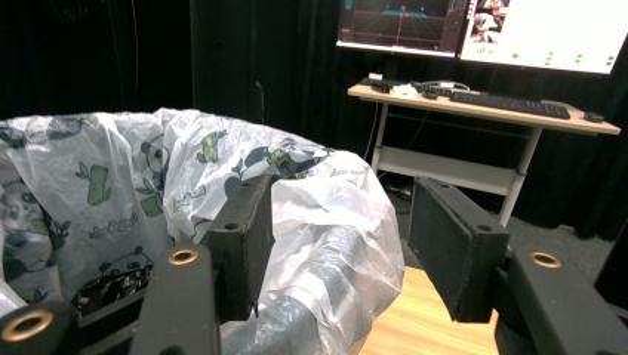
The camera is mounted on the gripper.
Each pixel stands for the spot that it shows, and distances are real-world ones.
Can you estimate how far pixel (x=371, y=40) is from pixel (x=83, y=64)?
4.2 feet

Give the depth of pixel (x=218, y=40) relative to the camera.
4.8 feet

Report the point-to-point distance between pixel (x=218, y=40) and pixel (x=308, y=129).
2.9 feet

what depth is pixel (x=267, y=36) at
5.0 feet

Compute the norm of the vector from pixel (x=381, y=163) to pixel (x=83, y=225).
5.5 feet

At what distance from the camera does pixel (x=83, y=225) appear?
0.8 feet

